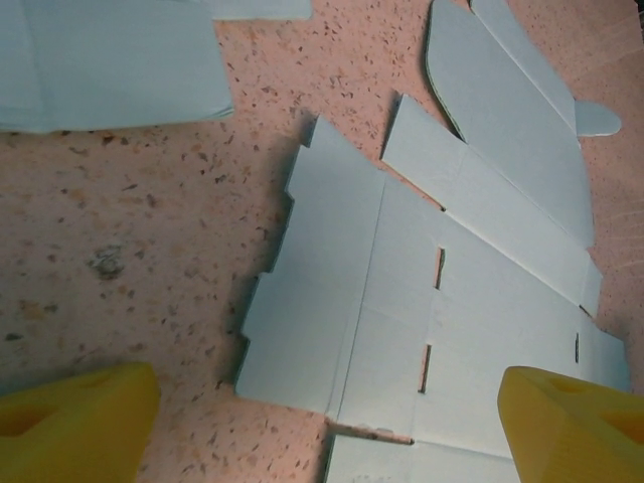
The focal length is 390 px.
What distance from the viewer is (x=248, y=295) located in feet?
0.394

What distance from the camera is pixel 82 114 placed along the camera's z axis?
0.099 meters

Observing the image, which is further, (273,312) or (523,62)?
(523,62)

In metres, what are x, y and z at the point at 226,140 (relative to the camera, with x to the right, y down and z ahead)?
(-0.030, -0.032, 0.123)

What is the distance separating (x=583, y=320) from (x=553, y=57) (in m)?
0.211

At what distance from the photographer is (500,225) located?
0.730ft

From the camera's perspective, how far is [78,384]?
0.254 feet

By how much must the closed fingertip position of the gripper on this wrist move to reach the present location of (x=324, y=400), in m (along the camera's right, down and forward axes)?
(0.000, 0.020, 0.039)

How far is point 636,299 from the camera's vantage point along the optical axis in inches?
14.17

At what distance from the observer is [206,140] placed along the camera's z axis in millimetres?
119

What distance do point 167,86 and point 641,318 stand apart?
43.9cm

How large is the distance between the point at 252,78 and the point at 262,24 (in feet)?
0.076

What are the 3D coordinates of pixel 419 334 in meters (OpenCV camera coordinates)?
(0.041, 0.040, 0.166)

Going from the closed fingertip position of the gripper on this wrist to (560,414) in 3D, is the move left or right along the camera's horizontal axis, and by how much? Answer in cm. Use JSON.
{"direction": "right", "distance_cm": 4.2}

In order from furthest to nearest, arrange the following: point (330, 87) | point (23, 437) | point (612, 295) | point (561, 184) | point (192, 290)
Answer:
point (612, 295), point (561, 184), point (330, 87), point (192, 290), point (23, 437)

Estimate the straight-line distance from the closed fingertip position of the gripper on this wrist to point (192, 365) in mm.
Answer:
39

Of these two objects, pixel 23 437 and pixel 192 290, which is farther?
pixel 192 290

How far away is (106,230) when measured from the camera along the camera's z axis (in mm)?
98

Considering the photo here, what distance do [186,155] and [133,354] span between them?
0.057m

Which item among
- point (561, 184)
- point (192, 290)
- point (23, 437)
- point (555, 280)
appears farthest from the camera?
point (561, 184)

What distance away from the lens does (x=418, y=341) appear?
165mm

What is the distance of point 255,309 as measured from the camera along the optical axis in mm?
121

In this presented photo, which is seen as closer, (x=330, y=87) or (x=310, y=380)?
(x=310, y=380)

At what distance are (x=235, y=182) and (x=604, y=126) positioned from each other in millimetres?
392

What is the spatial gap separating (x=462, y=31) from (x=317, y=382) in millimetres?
213

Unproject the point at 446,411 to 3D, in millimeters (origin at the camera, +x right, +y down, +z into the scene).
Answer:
(54, 74, 170)

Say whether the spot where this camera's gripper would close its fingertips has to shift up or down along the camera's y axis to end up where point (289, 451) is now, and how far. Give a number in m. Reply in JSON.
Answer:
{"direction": "down", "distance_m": 0.031}
